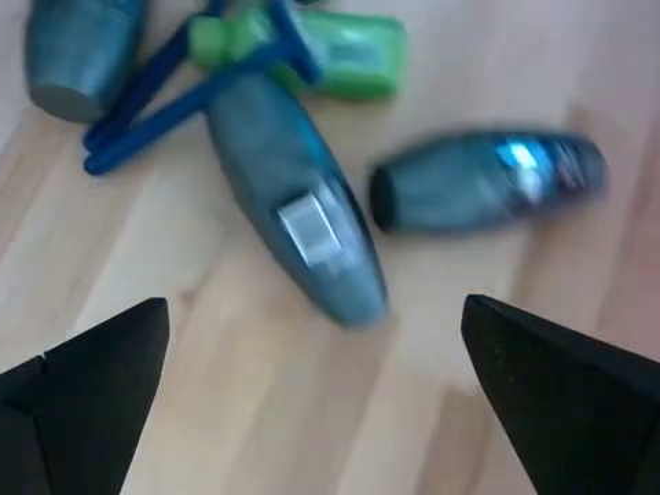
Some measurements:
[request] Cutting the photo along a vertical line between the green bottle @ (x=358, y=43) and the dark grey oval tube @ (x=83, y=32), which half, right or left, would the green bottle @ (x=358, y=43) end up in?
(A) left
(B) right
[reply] B
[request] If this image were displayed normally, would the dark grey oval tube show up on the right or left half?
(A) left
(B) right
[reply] A
